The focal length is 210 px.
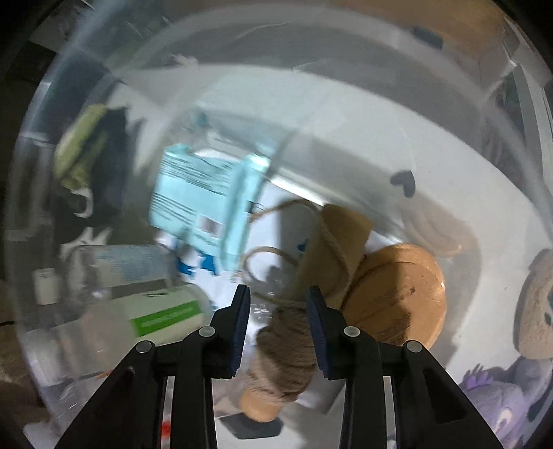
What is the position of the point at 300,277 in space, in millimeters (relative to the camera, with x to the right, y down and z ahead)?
(15, 27, 142)

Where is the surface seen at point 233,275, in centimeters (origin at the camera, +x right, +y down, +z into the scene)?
(-4.3, 3.5, 19.4)

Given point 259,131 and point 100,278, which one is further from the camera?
point 259,131

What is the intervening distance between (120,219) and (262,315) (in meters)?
0.275

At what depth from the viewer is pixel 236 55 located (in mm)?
228

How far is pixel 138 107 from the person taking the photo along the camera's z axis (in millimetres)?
281

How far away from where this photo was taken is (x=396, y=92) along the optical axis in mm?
170

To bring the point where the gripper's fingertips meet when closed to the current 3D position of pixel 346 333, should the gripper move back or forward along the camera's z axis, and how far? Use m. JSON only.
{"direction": "back", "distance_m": 0.053}

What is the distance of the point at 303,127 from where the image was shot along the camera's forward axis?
19.6cm

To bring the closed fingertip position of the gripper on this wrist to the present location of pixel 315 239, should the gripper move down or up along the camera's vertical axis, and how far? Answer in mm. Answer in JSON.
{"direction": "up", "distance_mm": 35}

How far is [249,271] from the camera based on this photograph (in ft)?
0.623

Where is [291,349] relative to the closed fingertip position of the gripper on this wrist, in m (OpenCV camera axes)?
(0.008, 0.041, 0.005)

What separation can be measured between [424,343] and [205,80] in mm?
406

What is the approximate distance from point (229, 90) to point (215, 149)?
3.55 inches

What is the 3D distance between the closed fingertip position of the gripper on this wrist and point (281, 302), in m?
0.018

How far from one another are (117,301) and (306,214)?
0.179 meters

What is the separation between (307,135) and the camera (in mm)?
195

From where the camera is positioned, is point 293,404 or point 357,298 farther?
point 293,404

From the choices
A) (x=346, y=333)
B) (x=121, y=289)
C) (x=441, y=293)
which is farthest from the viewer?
(x=121, y=289)

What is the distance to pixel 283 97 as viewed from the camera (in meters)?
0.204

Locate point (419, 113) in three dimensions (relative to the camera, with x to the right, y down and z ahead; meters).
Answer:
(0.152, -0.135, 0.164)

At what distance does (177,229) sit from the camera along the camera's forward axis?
189 millimetres

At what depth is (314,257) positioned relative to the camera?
0.140 metres

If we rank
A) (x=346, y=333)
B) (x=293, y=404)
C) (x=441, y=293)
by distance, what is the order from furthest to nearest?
(x=293, y=404)
(x=441, y=293)
(x=346, y=333)

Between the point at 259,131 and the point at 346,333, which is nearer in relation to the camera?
the point at 346,333

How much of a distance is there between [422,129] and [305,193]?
0.484ft

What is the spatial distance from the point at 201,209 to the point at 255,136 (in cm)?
10.1
